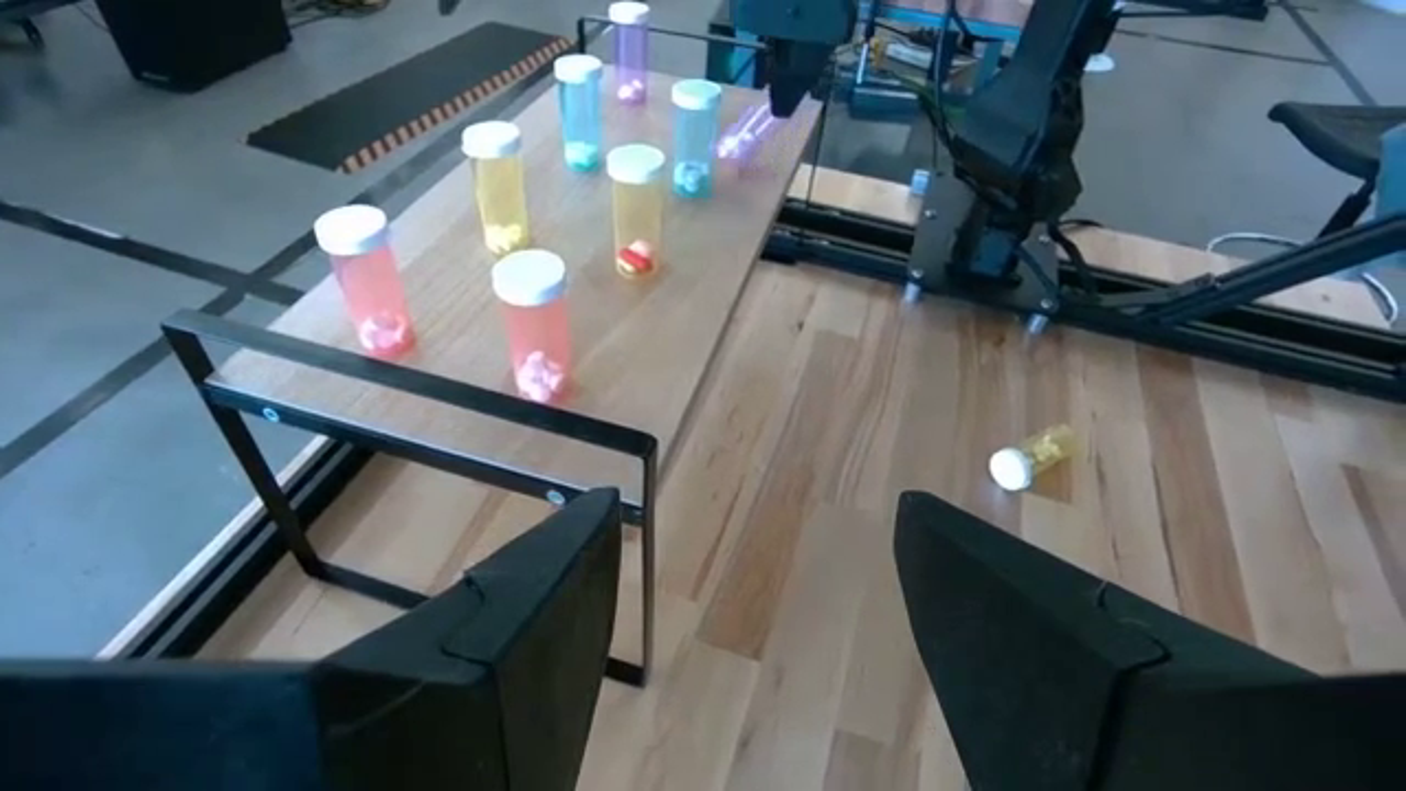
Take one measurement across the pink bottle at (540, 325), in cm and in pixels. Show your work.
Actual size ≈ 2.2 cm
Edge pixels: (509, 328), (568, 324)
Size in pixels = sqrt((568 - 509)^2 + (328 - 324)^2) = 59 px
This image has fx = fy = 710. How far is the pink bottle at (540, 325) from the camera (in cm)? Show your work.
Distance = focal length * actual size / size in pixels = 710 * 2.2 / 59 = 26.5 cm
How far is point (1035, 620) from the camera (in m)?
0.071
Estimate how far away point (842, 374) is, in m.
0.541
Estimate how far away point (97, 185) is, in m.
2.168
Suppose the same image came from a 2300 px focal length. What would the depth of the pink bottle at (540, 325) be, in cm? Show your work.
Distance = focal length * actual size / size in pixels = 2300 * 2.2 / 59 = 85.8 cm
